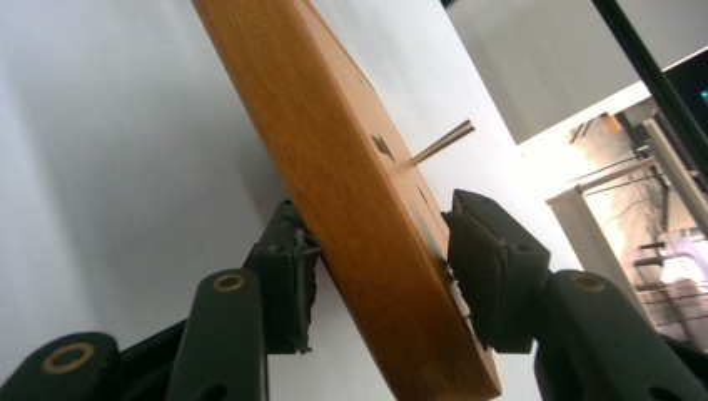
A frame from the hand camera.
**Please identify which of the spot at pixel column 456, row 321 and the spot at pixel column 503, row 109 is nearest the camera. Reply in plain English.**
Looking at the spot at pixel column 456, row 321 and the spot at pixel column 503, row 109, the camera sits closer to the spot at pixel column 456, row 321.

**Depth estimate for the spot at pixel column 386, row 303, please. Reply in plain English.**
The camera's distance to the spot at pixel column 386, row 303 comes out to 7.5 centimetres.

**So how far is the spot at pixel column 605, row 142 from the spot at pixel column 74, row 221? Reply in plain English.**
The vector from the spot at pixel column 605, row 142 to the spot at pixel column 74, row 221 has a length of 445.6 centimetres.

